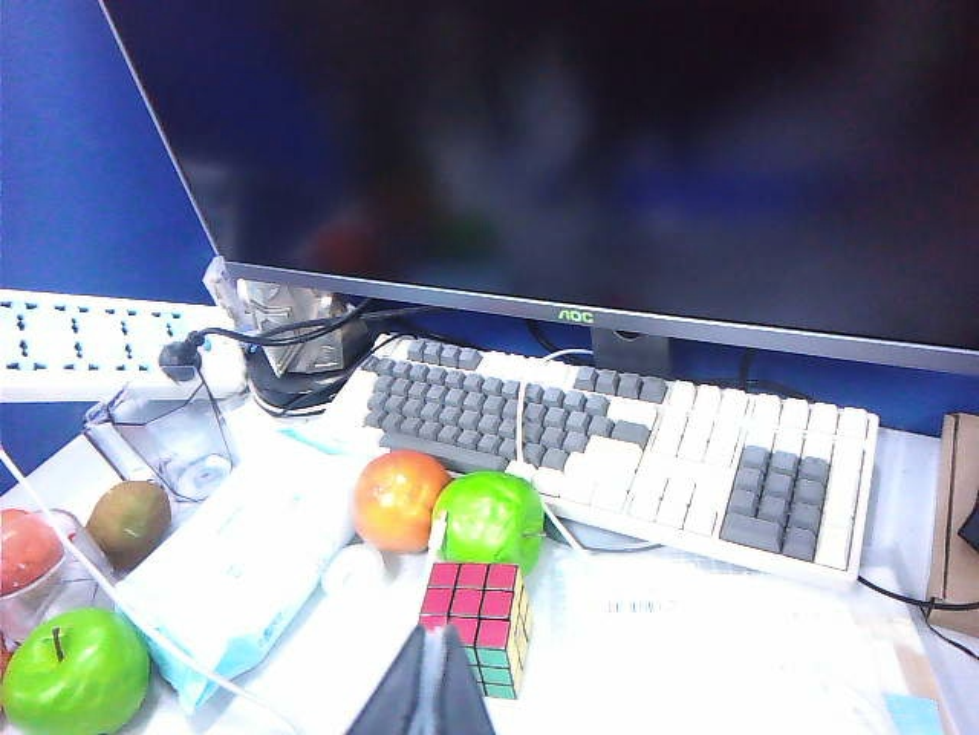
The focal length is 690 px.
If you slide a card upward over the picture from the bottom, which of the monitor or the green apple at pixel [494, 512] disappears sooner?
the green apple
Panning a tight window horizontally from the monitor toward the green apple: is that a pan to the left or right?
left
If you walked around to the far side and faced the camera, would the green apple be on your left or right relative to the monitor?
right
